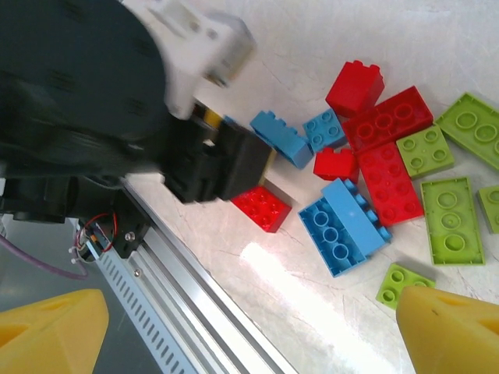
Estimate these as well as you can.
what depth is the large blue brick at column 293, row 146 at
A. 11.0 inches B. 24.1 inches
A
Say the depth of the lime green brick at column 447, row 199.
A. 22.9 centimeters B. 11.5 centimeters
A
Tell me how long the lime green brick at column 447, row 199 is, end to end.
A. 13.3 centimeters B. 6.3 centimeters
B
